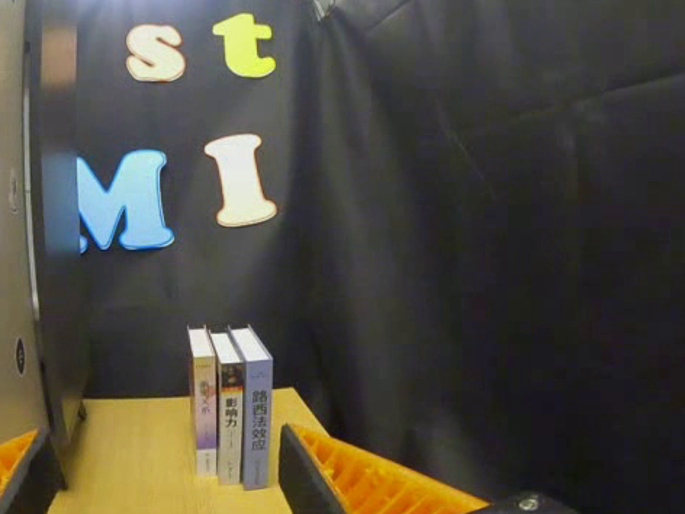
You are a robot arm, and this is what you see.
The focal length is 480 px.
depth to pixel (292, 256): 1.17m
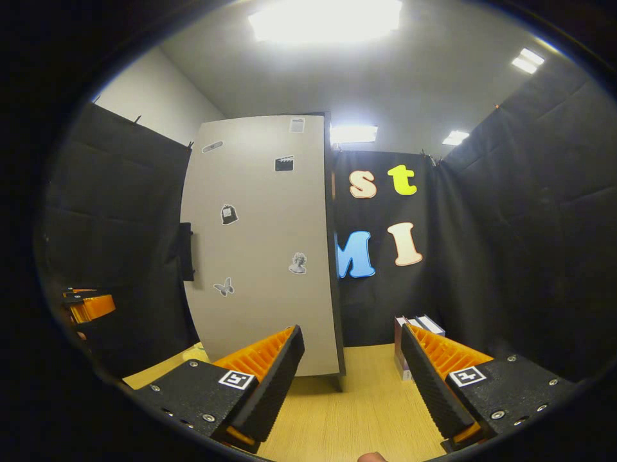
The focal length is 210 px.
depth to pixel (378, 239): 1.02m
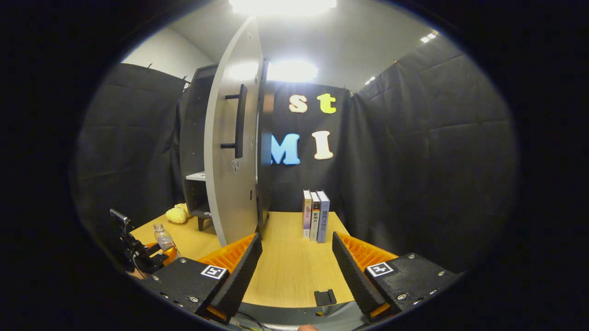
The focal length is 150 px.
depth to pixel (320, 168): 1.12m
